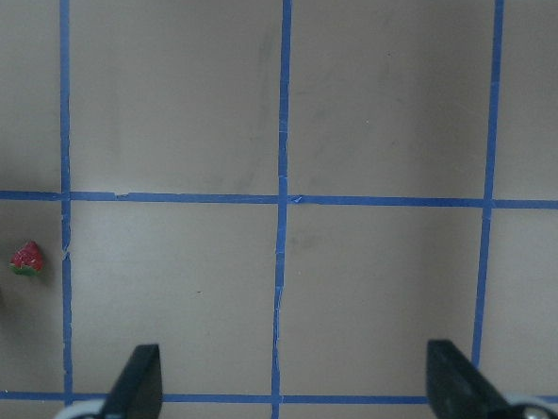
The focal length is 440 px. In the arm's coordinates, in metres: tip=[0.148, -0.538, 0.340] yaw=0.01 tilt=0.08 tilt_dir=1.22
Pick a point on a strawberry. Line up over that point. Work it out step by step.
Strawberry: at (26, 261)
Going straight down, the gripper lands at: (263, 237)
Offset right in the picture ≈ -0.256 m
Offset up in the picture ≈ -0.017 m
Picture right, in the arm's axes = (cos(yaw), sin(yaw)) = (cos(0.01), sin(0.01)) = (1.000, 0.010)
Picture up, in the arm's axes = (-sin(yaw), cos(yaw)) = (-0.010, 1.000)
Move = offset right × picture right + offset up × picture up = -0.256 × (1.000, 0.010) + (-0.017) × (-0.010, 1.000) = (-0.256, -0.020) m
Target = tip + move = (0.148, -0.538) + (-0.256, -0.020) = (-0.108, -0.558) m
Length of the move = √((-0.256)² + (-0.020)²) = 0.257 m
Lined up before moving (within 0.02 m)? 0.257 ≥ 0.02, so no
